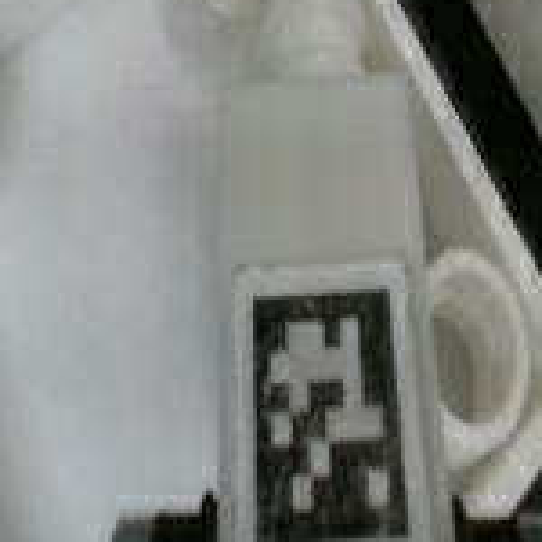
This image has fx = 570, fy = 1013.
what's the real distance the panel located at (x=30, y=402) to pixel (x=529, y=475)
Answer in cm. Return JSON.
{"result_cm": 13.7}
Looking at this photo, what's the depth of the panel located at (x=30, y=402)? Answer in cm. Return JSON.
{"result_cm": 16.7}
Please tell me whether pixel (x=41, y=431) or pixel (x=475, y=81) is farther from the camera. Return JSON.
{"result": "pixel (x=475, y=81)"}
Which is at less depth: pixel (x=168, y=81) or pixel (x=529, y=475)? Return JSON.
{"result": "pixel (x=529, y=475)"}
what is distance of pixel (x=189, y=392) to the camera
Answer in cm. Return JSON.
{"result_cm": 17.0}
